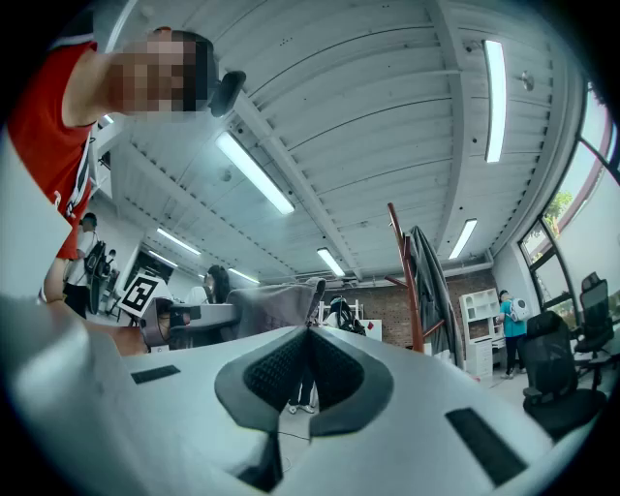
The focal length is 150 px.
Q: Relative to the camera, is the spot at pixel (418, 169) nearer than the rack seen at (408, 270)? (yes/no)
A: No.
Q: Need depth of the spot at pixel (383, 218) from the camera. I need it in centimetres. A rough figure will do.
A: 226 cm.
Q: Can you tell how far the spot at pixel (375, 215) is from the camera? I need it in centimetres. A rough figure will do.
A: 223 cm.
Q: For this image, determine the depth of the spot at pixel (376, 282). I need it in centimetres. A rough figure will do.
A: 384 cm.
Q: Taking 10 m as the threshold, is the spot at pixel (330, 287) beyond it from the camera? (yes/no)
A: No.
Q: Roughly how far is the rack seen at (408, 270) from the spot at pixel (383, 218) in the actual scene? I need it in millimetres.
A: 2064 mm.
